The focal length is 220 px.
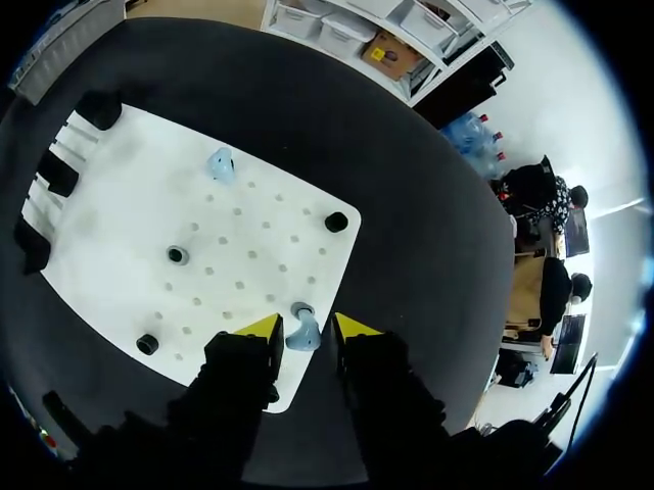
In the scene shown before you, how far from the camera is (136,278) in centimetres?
9.6

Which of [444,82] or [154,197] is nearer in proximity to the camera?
[154,197]

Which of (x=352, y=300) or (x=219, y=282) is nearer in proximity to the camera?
(x=219, y=282)

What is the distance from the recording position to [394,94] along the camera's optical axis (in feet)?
3.733

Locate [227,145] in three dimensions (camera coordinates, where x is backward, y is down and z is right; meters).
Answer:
(-0.129, -0.063, -0.059)

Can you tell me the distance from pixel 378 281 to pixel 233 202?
118mm

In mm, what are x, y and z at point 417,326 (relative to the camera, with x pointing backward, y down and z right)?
(-167, 79, 93)

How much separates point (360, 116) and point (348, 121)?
0.018 metres

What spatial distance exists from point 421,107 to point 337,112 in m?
1.634

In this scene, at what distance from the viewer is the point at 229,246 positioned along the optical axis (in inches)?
4.75

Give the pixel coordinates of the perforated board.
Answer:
(124, 204)

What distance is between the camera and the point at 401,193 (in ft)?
0.599

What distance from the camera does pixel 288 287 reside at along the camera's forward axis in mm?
129

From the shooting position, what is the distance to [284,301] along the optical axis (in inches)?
4.99

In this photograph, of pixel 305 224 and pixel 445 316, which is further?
pixel 445 316

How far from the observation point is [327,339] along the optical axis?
0.138m

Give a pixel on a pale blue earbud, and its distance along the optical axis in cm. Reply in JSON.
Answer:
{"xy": [304, 331], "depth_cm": 9.6}

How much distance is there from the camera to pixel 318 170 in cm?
15.7

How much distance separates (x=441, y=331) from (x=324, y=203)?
0.174m
